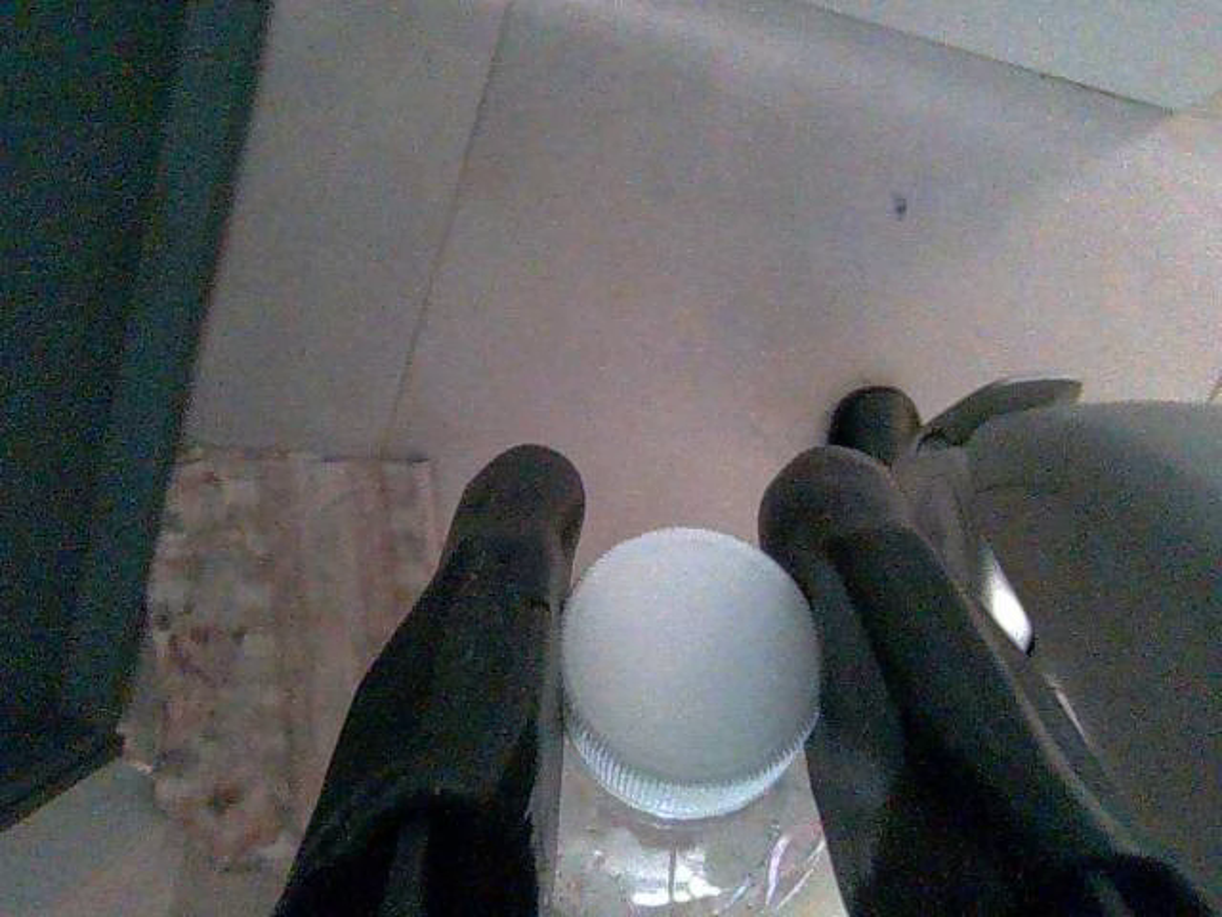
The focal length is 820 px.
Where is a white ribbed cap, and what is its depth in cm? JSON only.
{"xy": [690, 654], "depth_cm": 7.9}
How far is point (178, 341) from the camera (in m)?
0.661
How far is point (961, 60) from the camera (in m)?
0.566
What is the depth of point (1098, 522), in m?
0.198
